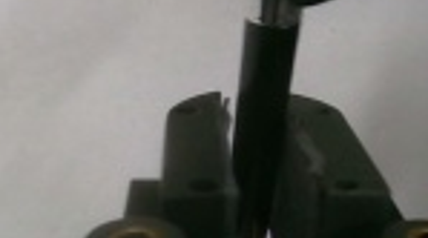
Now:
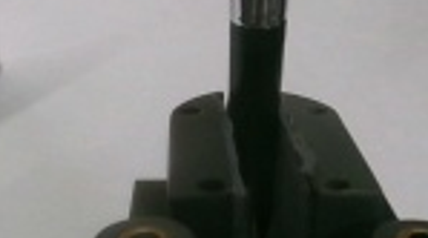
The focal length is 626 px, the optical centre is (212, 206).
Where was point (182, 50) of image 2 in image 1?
out of view
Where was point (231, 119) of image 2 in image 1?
on the gripper
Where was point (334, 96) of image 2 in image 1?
out of view
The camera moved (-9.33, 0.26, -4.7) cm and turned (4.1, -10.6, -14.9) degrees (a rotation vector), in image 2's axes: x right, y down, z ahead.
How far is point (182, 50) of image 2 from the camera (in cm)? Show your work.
Same point in image 1: out of view, so can't triangulate
Estimated depth ~ 27.2 cm
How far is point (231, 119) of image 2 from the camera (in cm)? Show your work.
Same point in image 1: it moves with the camera, so can't triangulate
Estimated depth ~ 10.7 cm
